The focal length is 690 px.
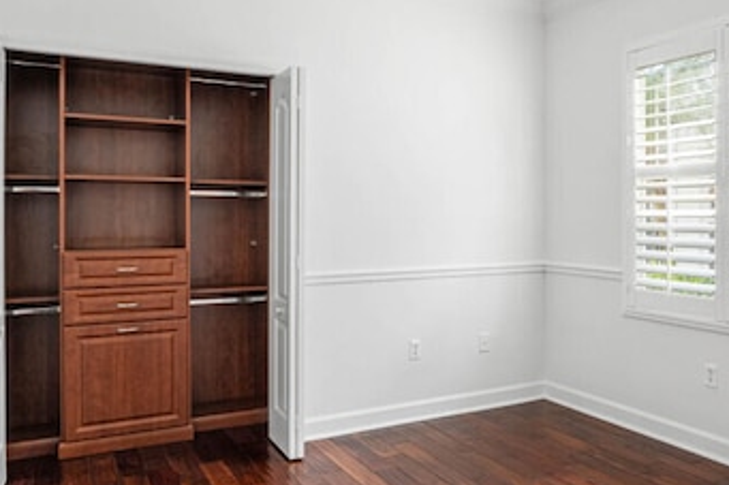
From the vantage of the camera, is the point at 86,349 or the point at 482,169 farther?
the point at 482,169

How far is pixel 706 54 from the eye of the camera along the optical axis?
11.6ft

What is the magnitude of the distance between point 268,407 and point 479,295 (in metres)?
1.52

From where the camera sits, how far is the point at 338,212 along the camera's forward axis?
160 inches

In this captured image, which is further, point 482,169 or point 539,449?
point 482,169

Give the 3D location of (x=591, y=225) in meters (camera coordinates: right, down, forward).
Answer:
(1.47, -0.11, 4.38)

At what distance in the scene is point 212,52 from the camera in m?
3.80

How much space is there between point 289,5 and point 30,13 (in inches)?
52.2

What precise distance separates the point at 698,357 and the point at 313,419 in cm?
215

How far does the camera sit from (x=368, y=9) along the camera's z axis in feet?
13.6

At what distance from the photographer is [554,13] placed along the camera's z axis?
4.62 metres

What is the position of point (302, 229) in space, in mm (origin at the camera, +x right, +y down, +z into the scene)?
(-315, -71, 3605)

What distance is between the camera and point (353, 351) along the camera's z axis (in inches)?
163

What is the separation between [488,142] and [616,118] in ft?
2.74

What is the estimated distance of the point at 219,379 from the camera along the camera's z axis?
4.26 meters

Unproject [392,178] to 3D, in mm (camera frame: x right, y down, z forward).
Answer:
(177, -399, 4226)

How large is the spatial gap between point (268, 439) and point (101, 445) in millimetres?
857

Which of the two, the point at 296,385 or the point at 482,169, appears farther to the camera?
the point at 482,169

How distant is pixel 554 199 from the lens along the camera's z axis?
470 centimetres

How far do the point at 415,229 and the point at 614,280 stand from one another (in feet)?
4.17

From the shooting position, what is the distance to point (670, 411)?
3.82 m
